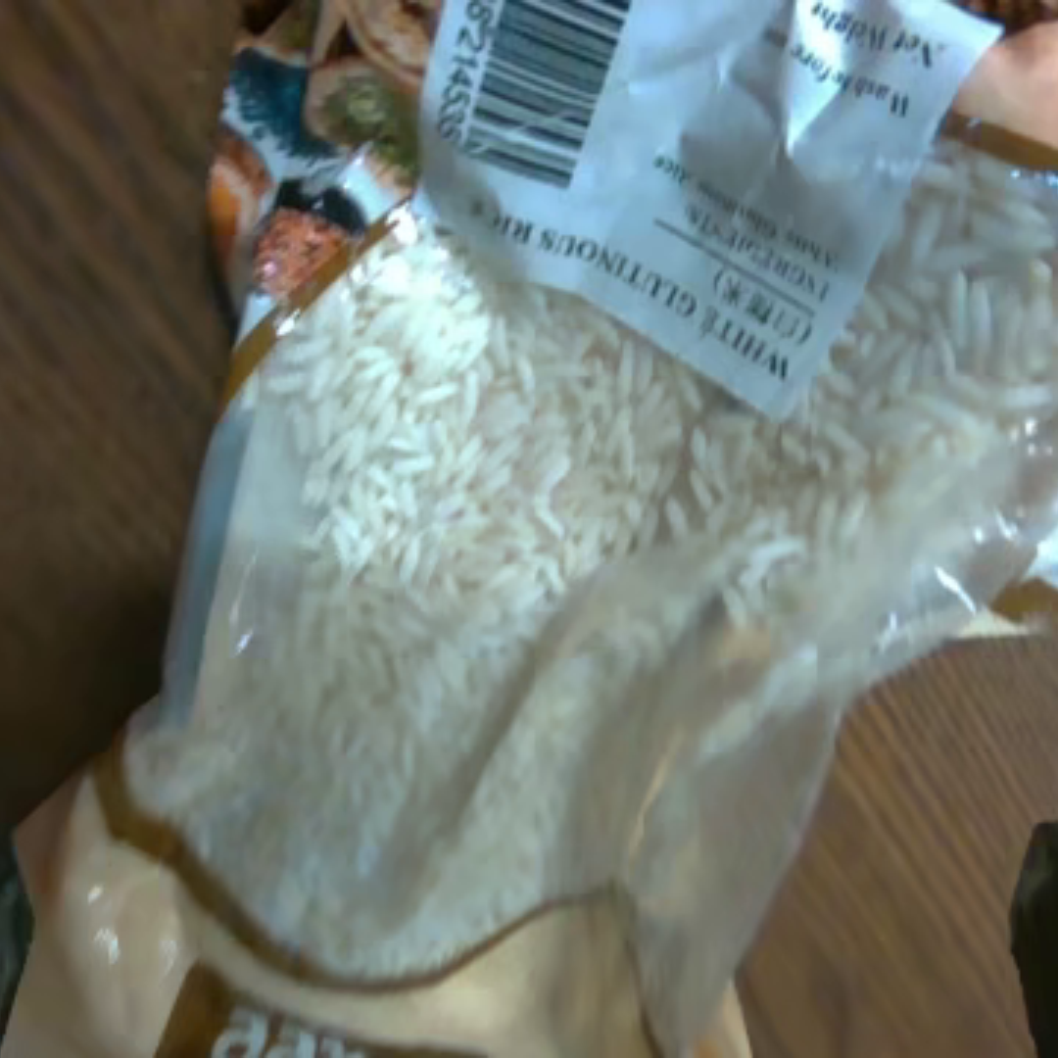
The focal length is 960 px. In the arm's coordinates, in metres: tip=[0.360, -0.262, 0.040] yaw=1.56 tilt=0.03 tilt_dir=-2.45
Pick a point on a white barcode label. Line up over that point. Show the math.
White barcode label: at (674, 142)
Going straight down, the gripper lands at: (529, 759)
Gap right in the picture ≈ 0.013 m
Gap up in the picture ≈ 0.067 m
Picture right, in the arm's axes = (cos(yaw), sin(yaw)) = (cos(1.56), sin(1.56)) = (0.011, 1.000)
Picture up, in the arm's axes = (-sin(yaw), cos(yaw)) = (-1.000, 0.011)
Move = gap right * picture right + gap up * picture up = 0.013 * (0.011, 1.000) + 0.067 * (-1.000, 0.011) = (-0.067, 0.014) m
Target = tip + move = (0.360, -0.262) + (-0.067, 0.014) = (0.293, -0.248) m
Distance to move = sqrt((-0.067)^2 + 0.014^2) = 0.068 m
Lined up before the move (within 0.02 m)? 0.068 >= 0.02, so no
